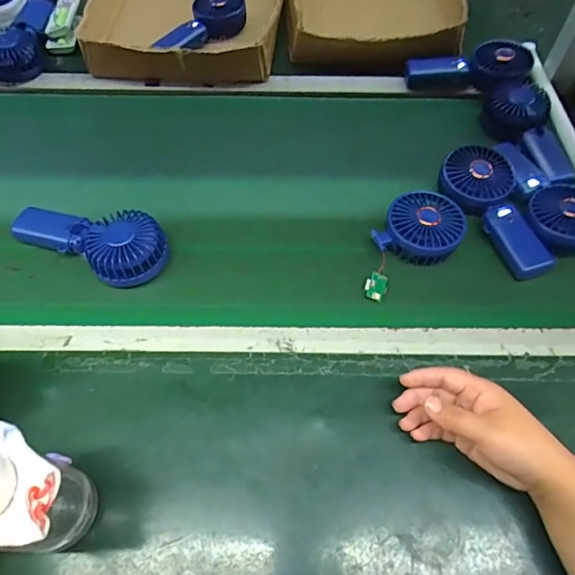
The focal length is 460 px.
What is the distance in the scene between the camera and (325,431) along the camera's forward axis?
43.1 centimetres

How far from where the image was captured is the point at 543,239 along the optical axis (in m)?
0.528

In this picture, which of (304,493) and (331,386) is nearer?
(304,493)

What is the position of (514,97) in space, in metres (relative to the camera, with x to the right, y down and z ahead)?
(0.310, -0.260, 0.631)

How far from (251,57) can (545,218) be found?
0.455 metres

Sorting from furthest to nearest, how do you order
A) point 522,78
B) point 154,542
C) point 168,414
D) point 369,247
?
1. point 522,78
2. point 369,247
3. point 168,414
4. point 154,542

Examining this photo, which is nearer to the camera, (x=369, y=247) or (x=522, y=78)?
(x=369, y=247)

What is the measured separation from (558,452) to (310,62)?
2.045 ft

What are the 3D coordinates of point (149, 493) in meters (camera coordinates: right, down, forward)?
(-0.120, 0.179, 0.402)

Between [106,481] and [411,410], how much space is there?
279 mm

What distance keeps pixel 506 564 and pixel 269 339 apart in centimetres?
28.2

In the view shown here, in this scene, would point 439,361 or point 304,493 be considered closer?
point 304,493

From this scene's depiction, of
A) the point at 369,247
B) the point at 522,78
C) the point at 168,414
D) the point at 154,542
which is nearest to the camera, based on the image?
the point at 154,542

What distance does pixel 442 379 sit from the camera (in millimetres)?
403

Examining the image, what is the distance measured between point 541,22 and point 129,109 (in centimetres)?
69.6

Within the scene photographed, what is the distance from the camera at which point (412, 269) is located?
0.536 m

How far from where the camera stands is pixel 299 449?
1.390 feet

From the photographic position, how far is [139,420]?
432 millimetres

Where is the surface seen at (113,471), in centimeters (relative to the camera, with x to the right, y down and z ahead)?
(-15.5, 16.3, 41.0)

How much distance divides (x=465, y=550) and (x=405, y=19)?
100.5 centimetres

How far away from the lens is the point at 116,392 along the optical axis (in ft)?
1.458

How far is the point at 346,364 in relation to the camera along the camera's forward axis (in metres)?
0.461

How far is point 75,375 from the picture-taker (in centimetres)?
45.1
